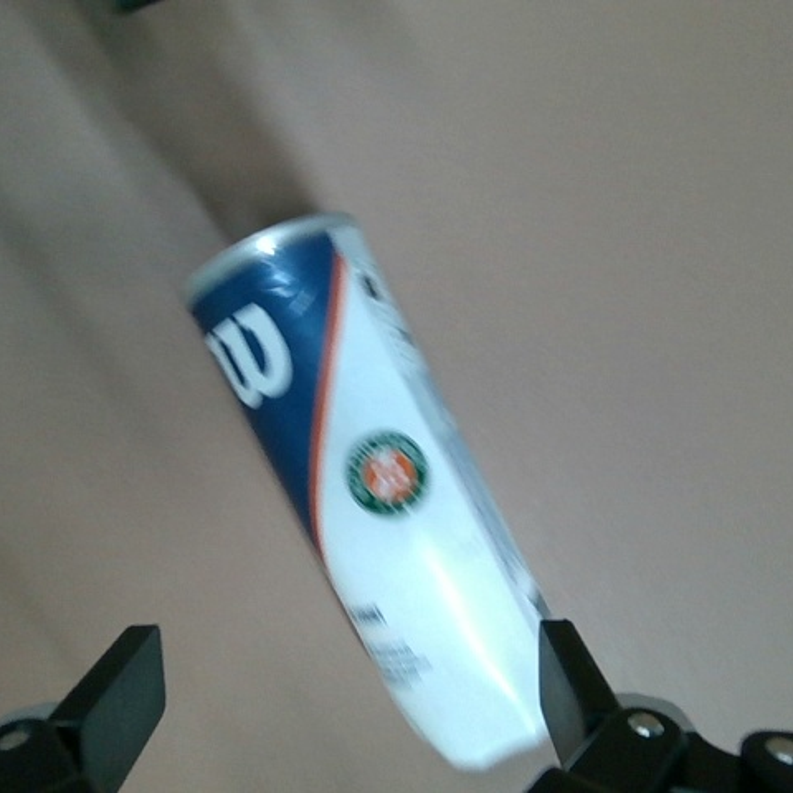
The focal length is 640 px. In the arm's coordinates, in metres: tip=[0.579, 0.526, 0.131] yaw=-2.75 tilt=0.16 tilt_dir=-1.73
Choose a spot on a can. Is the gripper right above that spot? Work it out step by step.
Can: pixel (357, 564)
Where the gripper would land: (347, 572)
Gap right in the picture ~ 0.003 m
Gap up in the picture ~ 0.003 m
Picture right, in the arm's axes = (cos(yaw), sin(yaw)) = (cos(-2.75), sin(-2.75)) = (-0.924, -0.382)
Picture up, in the arm's axes = (-sin(yaw), cos(yaw)) = (0.382, -0.924)
Move = gap right * picture right + gap up * picture up = 0.003 * (-0.924, -0.382) + 0.003 * (0.382, -0.924) = (-0.002, -0.004) m
New position = tip + move = (0.579, 0.526) + (-0.002, -0.004) = (0.577, 0.522) m
Length of the move = sqrt((-0.002)**2 + (-0.004)**2) = 0.004 m
Lined up (within 0.02 m)? 0.004 < 0.02, so yes
